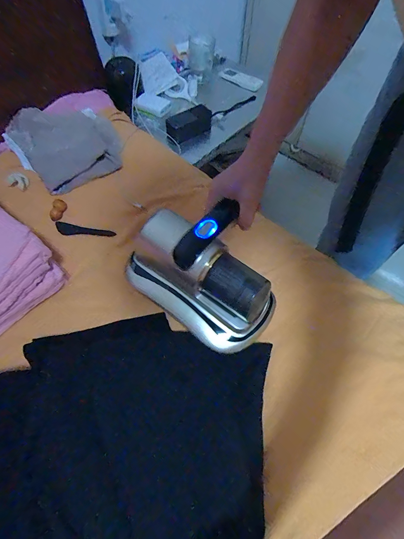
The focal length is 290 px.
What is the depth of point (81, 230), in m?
0.548
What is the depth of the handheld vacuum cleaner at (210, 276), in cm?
40.0
